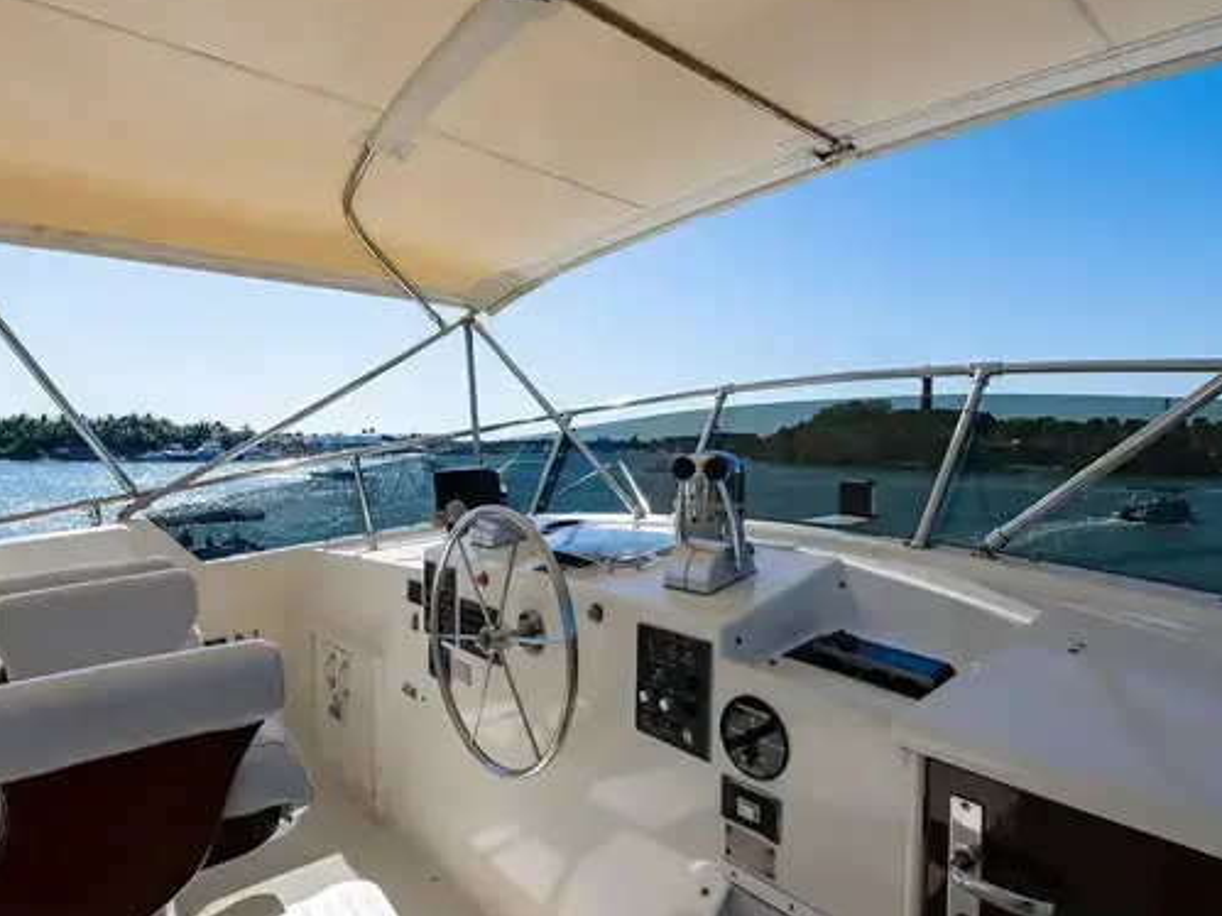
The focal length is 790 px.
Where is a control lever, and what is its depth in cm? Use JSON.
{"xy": [708, 525], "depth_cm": 130.4}
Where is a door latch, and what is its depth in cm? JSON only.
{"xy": [975, 885], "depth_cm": 77.1}
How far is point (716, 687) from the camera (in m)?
1.100
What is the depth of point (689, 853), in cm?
114.7
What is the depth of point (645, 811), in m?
1.213
